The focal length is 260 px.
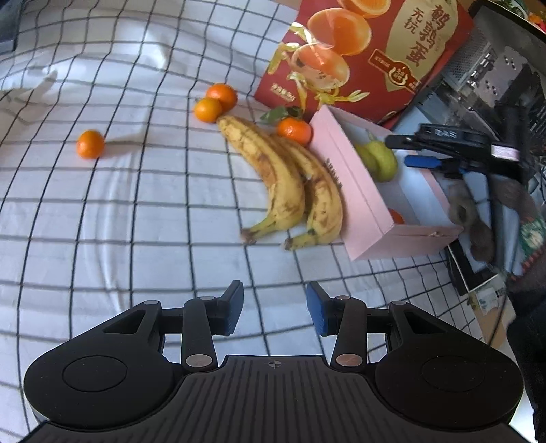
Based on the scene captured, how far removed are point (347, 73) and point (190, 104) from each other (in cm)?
22.5

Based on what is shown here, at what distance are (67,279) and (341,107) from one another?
398 mm

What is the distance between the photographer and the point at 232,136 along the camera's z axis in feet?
0.894

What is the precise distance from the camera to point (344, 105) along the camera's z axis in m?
0.352

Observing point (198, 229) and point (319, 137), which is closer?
point (198, 229)

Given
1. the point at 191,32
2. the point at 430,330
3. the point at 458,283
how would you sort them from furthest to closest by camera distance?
1. the point at 458,283
2. the point at 191,32
3. the point at 430,330

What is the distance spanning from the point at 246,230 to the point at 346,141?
0.513 ft

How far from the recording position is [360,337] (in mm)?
71

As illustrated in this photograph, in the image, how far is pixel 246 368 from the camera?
0.059 metres

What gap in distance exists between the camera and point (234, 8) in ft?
0.915

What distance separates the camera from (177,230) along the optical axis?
20.0cm

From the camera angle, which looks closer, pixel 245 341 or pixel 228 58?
pixel 245 341

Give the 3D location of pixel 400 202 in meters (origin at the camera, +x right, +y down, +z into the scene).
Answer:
(0.208, -0.038, 0.383)

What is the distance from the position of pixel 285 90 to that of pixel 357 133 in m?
0.128

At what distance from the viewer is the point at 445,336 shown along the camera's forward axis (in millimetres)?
63

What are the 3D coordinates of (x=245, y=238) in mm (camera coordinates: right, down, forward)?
(-23, 11, 212)

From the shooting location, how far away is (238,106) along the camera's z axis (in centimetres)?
34.4

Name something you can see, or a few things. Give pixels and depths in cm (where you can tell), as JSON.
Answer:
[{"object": "pears", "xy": [379, 160], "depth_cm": 32.3}, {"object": "mandarin", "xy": [396, 216]}, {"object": "tall red carton", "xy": [369, 51], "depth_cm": 28.2}, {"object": "checked cloth", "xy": [102, 222], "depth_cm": 17.3}]
